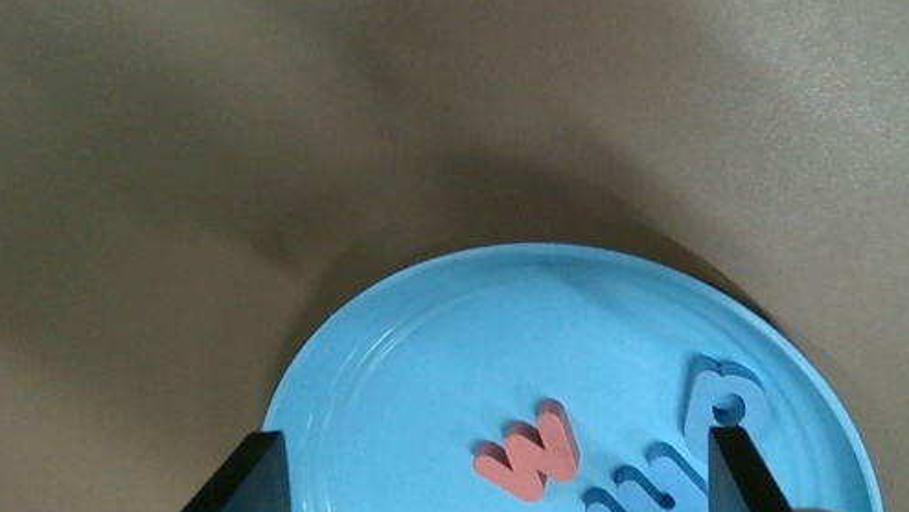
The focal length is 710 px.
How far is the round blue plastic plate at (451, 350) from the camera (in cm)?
21.8
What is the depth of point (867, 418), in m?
0.222
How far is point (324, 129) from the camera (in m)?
0.227
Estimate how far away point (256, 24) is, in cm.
22.3
